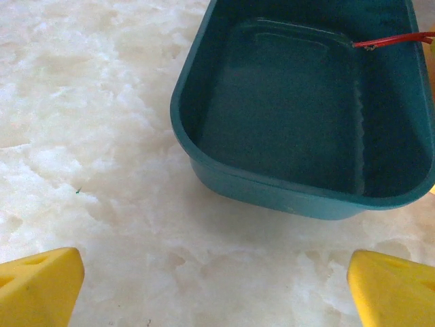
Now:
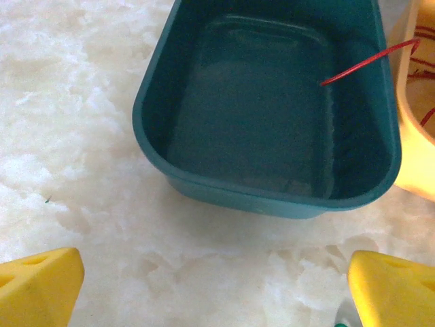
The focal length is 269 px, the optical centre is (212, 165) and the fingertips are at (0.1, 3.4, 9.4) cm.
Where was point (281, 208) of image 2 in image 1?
[309, 206]
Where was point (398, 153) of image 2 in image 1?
out of view
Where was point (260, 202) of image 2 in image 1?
[288, 198]
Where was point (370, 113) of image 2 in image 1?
[405, 115]
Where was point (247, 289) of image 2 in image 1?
[275, 288]
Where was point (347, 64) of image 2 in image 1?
[378, 67]
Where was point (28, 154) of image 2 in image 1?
[60, 145]
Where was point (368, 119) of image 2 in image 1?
[401, 122]
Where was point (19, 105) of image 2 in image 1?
[53, 98]
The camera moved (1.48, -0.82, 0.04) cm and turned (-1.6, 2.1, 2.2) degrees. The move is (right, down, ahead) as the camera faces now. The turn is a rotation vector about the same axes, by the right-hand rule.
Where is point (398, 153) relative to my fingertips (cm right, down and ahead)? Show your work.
Match in image 1: out of view, so can't triangulate
Depth by eye ≈ 15.6 cm
Right of the camera = (x - centre x) × depth / focal length = (398 - 212) × 15.6 / 269 = 10.8 cm
Down from the camera = (y - centre y) × depth / focal length = (153 - 165) × 15.6 / 269 = -0.7 cm
From the fingertips = (right, down, depth) - fingertips = (10.8, -0.7, 15.6) - (0.1, 3.4, 9.4) = (10.7, -4.1, 6.2) cm
If I closed now, would that point be between the fingertips? no
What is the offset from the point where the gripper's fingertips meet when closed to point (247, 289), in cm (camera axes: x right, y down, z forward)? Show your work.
Match in image 1: (275, 288)
Lens distortion: small
Corrected for the turn = (275, 288) rotated by (1.6, -2.1, -2.2) degrees = (268, 276)
Shift in x = 268 - 247 = 21 px
Pixels from centre = 268 - 212 = 56 px
Depth = (focal length × move right - pixels from centre × move ahead) / shift = (269 × 1.48 - 56 × 0.04) / 21 = (398.12 - 2.24) / 21 = 395.88 / 21 = 18.9 cm
Right of the camera = (x - centre x) × depth / focal length = (247 - 212) × 18.9 / 269 = 2.5 cm
Down from the camera = (y - centre y) × depth / focal length = (289 - 165) × 18.9 / 269 = 8.7 cm
From the fingertips = (right, down, depth) - fingertips = (2.5, 8.7, 18.9) - (0.1, 3.4, 9.4) = (2.4, 5.3, 9.5) cm
If I closed now, would that point be between the fingertips? no
